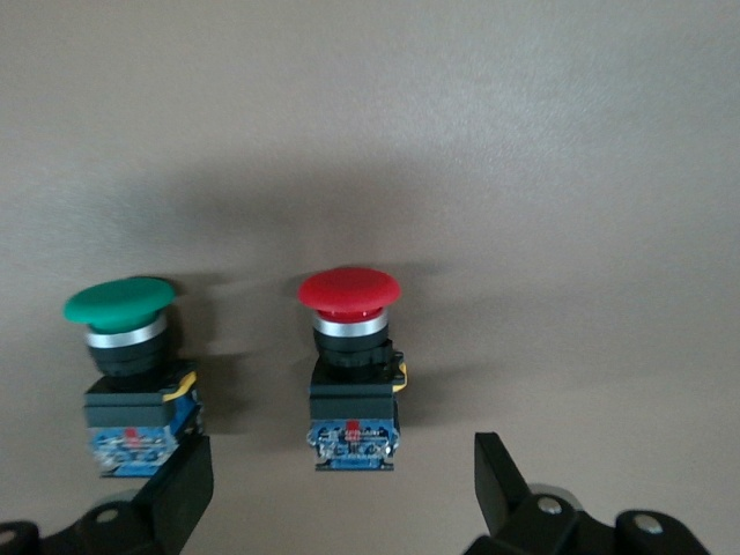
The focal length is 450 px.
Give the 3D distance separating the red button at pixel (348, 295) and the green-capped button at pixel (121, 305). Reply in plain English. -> Approximately 8.6 centimetres.
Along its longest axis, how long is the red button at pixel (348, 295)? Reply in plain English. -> Maybe 3.8 centimetres.
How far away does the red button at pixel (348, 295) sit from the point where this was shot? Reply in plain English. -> I'd estimate 16.5 centimetres.
